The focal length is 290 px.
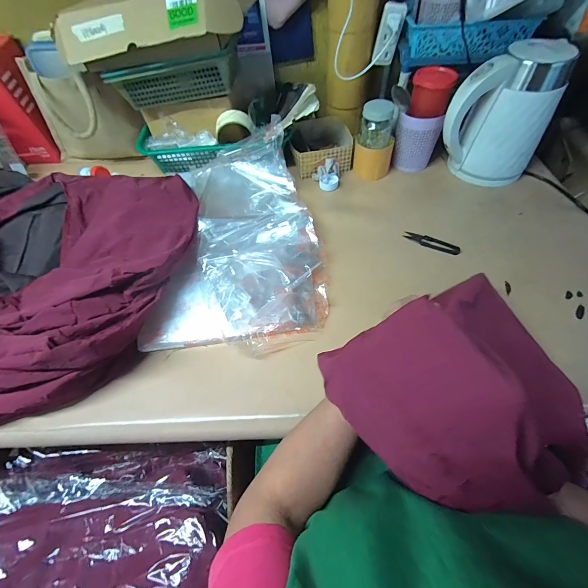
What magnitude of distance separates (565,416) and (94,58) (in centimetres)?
90.8

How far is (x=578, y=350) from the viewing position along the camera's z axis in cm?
44.4

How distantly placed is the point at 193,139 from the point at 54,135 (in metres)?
0.400

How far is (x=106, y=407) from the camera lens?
0.444 meters

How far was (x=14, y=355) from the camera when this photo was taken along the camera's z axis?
0.347 meters

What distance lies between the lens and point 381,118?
23.52 inches

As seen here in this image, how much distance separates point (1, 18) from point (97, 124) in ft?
1.025

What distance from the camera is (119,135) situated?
0.713 m

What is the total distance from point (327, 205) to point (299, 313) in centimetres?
28.5

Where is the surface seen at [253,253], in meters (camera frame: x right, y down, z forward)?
(-0.071, -0.072, 0.518)

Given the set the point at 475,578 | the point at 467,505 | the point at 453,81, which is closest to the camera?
the point at 475,578

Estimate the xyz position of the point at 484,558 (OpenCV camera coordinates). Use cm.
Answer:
(11.2, 15.6, 17.2)

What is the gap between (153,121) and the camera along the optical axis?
0.646 meters

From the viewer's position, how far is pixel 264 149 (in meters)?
0.610

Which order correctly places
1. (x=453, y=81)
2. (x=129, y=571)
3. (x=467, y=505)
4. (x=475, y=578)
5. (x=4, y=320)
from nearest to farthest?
(x=475, y=578), (x=467, y=505), (x=129, y=571), (x=4, y=320), (x=453, y=81)

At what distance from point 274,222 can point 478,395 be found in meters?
0.446

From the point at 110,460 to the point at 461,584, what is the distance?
2.033ft

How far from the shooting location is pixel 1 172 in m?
0.675

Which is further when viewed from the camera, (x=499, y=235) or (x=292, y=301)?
(x=499, y=235)

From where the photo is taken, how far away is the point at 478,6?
53.0cm

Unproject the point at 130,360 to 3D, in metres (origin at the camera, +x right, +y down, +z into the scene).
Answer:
(-0.256, 0.104, 0.458)

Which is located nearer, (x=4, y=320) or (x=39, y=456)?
(x=4, y=320)

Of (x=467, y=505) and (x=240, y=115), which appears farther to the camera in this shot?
(x=240, y=115)
